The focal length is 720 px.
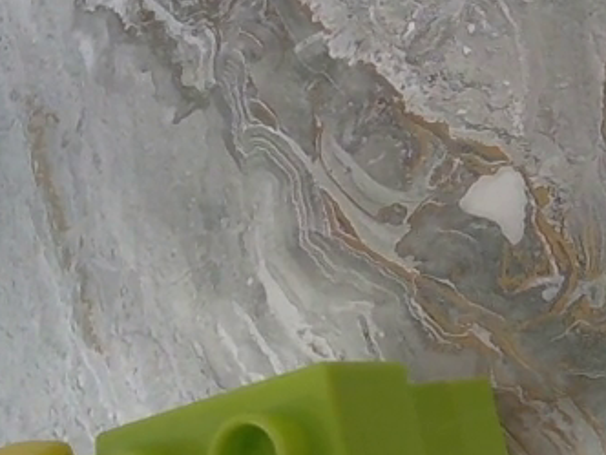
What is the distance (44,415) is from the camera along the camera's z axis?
0.958 ft

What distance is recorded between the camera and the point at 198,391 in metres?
0.247

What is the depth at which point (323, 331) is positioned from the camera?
0.724ft

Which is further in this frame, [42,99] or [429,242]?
[42,99]

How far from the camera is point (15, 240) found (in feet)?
1.058

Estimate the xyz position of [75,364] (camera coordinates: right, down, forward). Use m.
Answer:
(-0.084, 0.051, 0.286)

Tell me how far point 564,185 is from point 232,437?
0.126 metres

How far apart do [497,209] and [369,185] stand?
0.043 meters

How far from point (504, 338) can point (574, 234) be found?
0.109 ft

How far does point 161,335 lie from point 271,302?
0.049m

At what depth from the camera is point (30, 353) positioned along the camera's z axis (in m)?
0.304

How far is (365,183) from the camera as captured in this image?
8.65 inches

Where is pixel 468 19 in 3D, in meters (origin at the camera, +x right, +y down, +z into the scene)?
(0.049, -0.062, 0.207)

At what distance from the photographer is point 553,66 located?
0.618ft

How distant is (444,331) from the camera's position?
0.644ft

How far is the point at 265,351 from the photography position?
23.3 cm

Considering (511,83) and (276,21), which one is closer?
(511,83)

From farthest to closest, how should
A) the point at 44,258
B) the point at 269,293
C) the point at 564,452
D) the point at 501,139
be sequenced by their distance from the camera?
the point at 44,258, the point at 269,293, the point at 501,139, the point at 564,452

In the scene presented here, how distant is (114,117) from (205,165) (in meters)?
0.057

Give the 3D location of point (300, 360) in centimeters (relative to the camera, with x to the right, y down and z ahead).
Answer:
(0.0, 4.1, 22.4)

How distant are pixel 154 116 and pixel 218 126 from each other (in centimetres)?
3.5

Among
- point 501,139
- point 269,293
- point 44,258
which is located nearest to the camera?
point 501,139

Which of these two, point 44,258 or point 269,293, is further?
point 44,258
